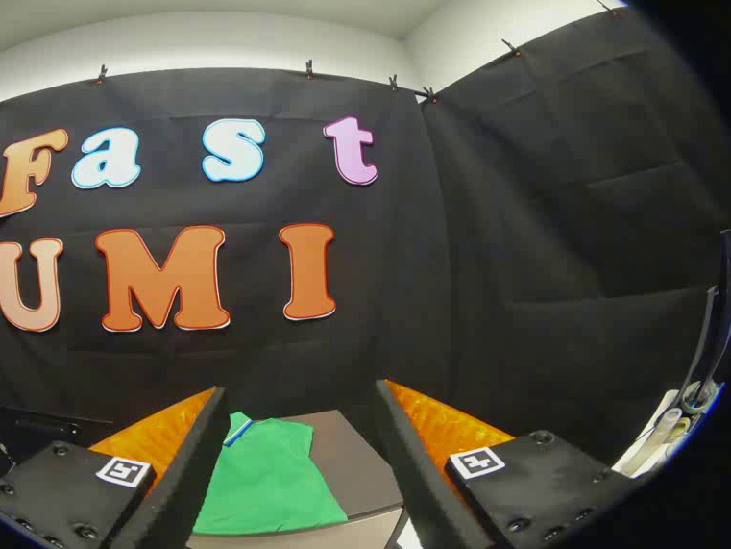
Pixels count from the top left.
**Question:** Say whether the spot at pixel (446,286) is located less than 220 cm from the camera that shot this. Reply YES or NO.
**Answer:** YES

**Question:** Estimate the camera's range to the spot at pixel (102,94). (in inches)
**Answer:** 22.1 in

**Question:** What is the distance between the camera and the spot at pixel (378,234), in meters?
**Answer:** 0.985 m

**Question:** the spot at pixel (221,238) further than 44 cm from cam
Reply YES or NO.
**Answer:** YES

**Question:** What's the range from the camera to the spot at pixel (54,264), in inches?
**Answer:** 20.5 in

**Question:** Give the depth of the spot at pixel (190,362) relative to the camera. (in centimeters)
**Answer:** 70.6 cm

